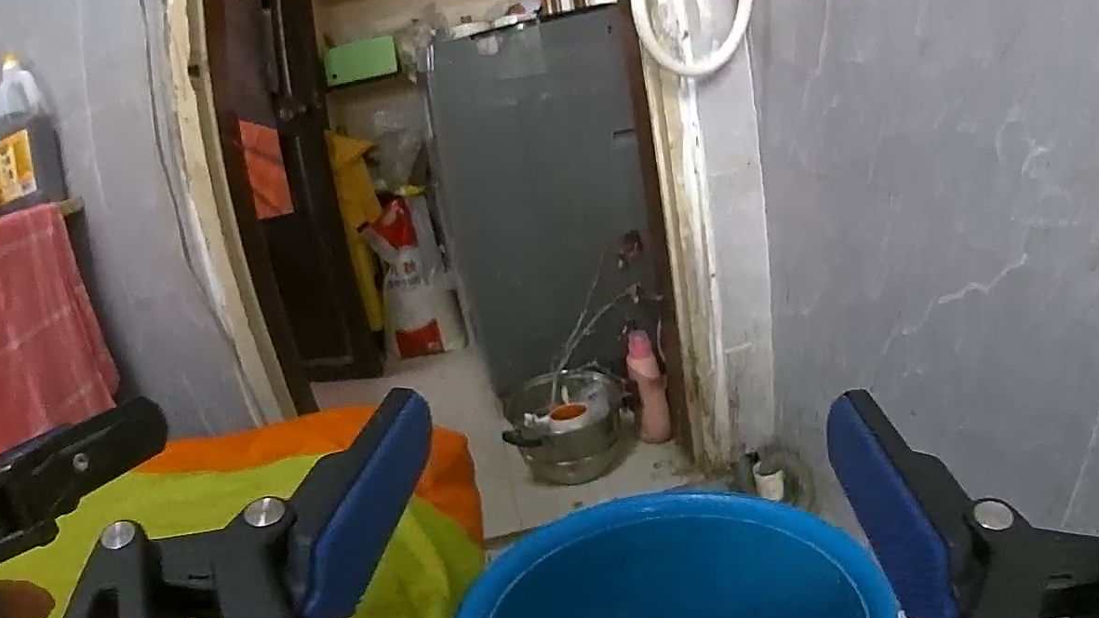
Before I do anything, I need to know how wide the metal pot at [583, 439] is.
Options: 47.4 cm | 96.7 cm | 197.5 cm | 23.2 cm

23.2 cm

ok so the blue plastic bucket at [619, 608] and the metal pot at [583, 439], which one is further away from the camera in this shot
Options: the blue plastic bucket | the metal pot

the metal pot

